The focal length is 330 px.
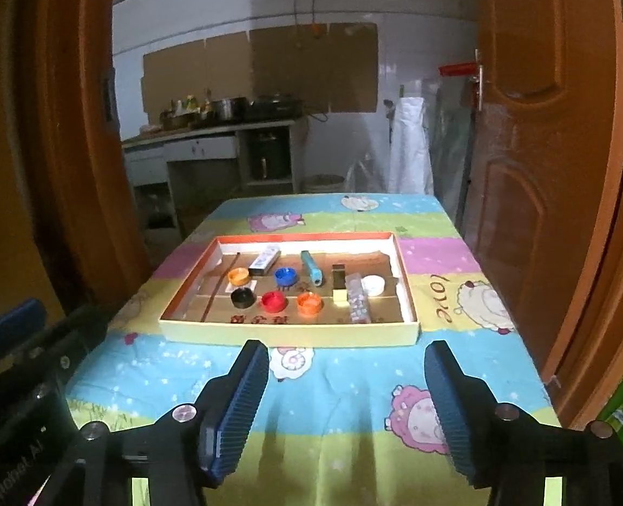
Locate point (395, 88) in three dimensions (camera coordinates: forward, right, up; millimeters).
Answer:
(2060, 556, 1143)

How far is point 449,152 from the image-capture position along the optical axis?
5.547 feet

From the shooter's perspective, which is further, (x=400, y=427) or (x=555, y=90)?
(x=555, y=90)

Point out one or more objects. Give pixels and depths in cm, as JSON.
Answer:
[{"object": "shallow cardboard box", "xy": [290, 334], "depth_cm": 34.6}, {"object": "kitchen counter", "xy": [204, 144], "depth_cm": 184.6}]

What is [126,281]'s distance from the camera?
46.9cm

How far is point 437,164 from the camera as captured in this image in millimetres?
1765

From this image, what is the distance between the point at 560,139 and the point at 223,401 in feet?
2.545

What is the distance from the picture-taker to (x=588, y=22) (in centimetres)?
33.6

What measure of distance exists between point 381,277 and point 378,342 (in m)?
0.137

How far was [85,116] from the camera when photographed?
1.162 ft

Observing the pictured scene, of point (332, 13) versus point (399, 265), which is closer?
point (399, 265)

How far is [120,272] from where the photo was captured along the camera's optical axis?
1.506 ft

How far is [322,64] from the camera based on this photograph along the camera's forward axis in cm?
203.2

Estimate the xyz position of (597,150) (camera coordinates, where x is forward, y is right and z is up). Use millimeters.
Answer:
(414, 504, 191)

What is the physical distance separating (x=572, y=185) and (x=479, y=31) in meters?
0.808

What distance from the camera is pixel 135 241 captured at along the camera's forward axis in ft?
1.625

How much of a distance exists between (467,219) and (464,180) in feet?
0.587

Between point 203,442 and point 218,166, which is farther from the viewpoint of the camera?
point 218,166
